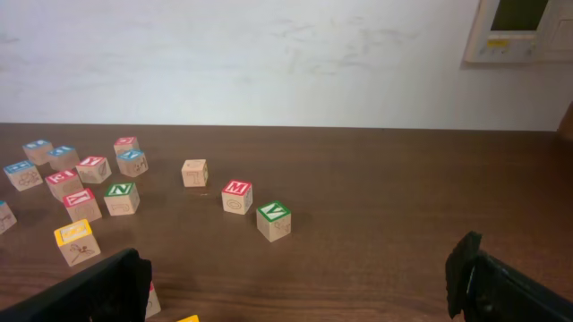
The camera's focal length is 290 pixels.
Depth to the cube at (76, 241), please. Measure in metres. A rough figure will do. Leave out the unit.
0.30
